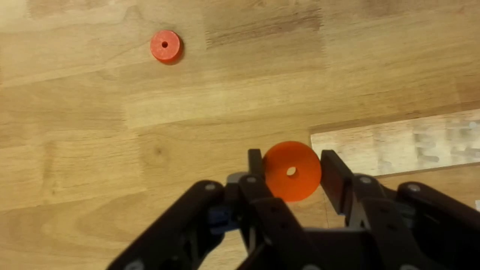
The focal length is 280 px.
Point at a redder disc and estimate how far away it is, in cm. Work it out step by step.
Position in the image: (171, 52)
Endpoints: (166, 29), (166, 64)
Apparent size = 64 - 29 = 35 px
Real size ~ 3.9 cm
Distance = focal length * real size / apparent size = 280 * 3.9 / 35 = 31.2 cm
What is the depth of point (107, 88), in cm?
33.3
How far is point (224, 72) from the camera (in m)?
0.32
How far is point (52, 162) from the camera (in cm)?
33.7
